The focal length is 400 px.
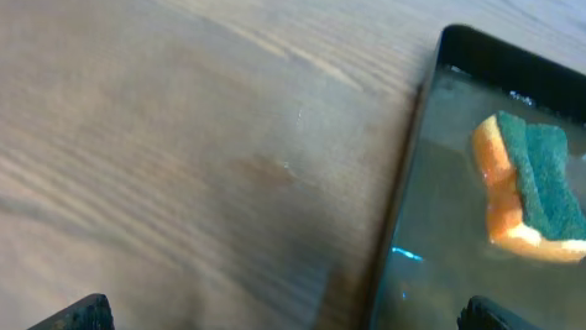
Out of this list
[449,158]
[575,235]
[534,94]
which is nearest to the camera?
[575,235]

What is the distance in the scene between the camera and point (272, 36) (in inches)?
12.32

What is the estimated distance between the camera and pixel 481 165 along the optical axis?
0.889 feet

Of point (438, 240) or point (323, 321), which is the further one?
point (438, 240)

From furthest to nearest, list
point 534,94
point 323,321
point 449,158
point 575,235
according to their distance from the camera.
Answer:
point 534,94
point 449,158
point 575,235
point 323,321

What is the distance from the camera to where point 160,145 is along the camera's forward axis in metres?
0.233

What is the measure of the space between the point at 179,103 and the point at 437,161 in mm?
172

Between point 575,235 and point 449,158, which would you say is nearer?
point 575,235

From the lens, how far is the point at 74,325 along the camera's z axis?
0.079 meters

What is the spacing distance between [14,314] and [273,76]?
8.05 inches

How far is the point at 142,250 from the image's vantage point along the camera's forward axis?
0.195m

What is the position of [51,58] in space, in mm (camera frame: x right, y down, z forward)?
(-153, -67, 252)

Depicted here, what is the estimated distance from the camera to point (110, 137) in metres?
0.228

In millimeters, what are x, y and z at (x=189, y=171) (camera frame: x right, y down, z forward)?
(-59, 4, 227)

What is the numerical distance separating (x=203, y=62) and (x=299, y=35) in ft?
0.281

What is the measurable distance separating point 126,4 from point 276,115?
14.6 cm

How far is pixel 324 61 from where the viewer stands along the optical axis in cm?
30.9

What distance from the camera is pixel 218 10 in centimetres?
31.7

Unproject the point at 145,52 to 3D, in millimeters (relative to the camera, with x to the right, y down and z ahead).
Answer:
(-101, -76, 273)

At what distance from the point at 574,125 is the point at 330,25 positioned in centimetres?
21.3

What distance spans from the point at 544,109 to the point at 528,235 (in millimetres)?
151

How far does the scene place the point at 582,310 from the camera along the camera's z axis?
22.8 cm

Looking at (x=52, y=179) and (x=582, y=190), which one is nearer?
(x=52, y=179)
